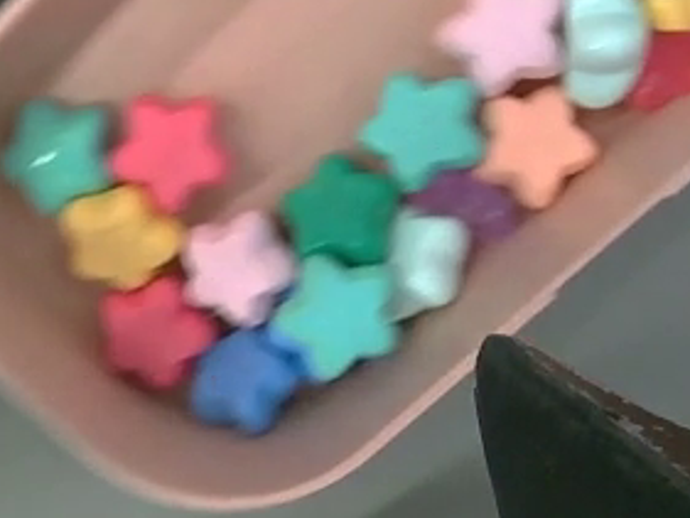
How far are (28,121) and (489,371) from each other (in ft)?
0.331

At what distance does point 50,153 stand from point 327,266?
0.059 meters

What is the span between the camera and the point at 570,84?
0.620 ft

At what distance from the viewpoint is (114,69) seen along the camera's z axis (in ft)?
0.624

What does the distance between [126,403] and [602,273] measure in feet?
0.352

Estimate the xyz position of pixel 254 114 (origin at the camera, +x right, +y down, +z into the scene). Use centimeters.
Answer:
(-1.9, -3.0, 19.6)

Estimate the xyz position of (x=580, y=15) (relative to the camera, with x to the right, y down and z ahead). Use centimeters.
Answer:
(4.3, -4.5, 18.5)

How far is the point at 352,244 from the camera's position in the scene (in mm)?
190

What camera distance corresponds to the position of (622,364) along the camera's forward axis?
227 mm

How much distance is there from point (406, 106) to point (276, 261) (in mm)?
40

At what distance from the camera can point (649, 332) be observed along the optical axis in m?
0.226

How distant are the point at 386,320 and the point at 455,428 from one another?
0.051 m

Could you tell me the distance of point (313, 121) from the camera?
198 mm

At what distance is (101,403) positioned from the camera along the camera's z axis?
0.627 ft

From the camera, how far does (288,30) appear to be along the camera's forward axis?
19.3cm

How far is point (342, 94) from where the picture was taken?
19.7 centimetres

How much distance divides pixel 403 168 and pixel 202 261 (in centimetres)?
4.4

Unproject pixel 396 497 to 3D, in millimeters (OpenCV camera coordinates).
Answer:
(11, 56, 232)
